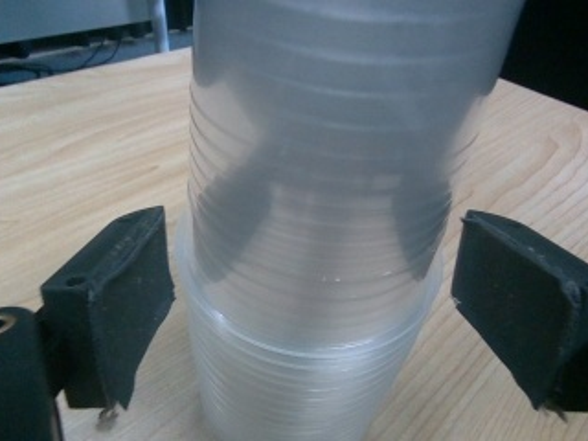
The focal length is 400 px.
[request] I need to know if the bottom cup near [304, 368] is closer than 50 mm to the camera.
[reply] nope
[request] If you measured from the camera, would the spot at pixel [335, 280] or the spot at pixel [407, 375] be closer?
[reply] the spot at pixel [335, 280]
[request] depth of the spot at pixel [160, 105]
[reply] 343 mm
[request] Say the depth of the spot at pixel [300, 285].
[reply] 78 mm
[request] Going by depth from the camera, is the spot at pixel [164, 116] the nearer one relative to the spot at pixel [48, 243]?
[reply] nope
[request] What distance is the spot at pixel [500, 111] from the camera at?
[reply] 395 mm
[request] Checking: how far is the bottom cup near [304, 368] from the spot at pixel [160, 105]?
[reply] 314 mm
